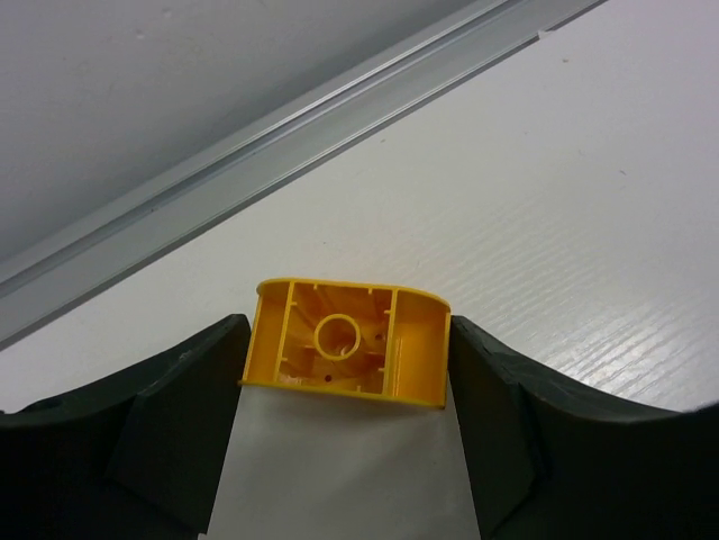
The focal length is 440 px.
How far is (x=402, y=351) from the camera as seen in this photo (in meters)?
0.128

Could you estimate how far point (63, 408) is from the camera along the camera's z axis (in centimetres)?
7.3

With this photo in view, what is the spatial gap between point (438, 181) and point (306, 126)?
0.265 feet

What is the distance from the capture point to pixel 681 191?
163mm

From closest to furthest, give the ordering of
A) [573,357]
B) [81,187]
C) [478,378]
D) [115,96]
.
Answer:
[478,378], [573,357], [115,96], [81,187]

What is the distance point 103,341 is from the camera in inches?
6.68

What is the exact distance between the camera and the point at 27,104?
0.589 ft

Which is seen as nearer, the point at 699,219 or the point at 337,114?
the point at 699,219

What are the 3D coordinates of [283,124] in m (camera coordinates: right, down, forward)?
(-0.038, -0.074, 0.224)

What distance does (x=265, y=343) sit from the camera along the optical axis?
0.128 m

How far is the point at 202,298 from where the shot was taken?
0.562 feet

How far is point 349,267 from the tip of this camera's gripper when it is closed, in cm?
2.6

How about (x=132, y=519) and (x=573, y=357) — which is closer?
(x=132, y=519)

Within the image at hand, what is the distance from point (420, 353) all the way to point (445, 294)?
0.038 m

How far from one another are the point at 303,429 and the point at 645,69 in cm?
20.2

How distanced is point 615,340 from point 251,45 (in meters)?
0.199

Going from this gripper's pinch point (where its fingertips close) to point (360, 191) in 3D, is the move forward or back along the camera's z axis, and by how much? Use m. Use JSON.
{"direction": "forward", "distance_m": 0.032}

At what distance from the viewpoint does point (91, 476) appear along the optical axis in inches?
2.63

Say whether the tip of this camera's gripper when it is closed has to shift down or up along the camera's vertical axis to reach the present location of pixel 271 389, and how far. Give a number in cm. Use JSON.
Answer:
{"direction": "down", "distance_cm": 2.5}

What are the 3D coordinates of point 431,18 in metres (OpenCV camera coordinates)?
(0.041, -0.142, 0.247)

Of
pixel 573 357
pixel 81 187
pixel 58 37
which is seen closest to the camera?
pixel 573 357

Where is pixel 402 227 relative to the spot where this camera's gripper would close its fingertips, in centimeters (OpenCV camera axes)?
(2.3, -3.3, 2.3)

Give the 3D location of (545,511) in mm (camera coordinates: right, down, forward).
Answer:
(31, 40, 71)

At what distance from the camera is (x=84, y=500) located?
0.219 ft

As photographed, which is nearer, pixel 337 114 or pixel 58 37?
pixel 58 37

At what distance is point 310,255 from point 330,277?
13 millimetres

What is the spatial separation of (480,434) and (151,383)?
76 millimetres
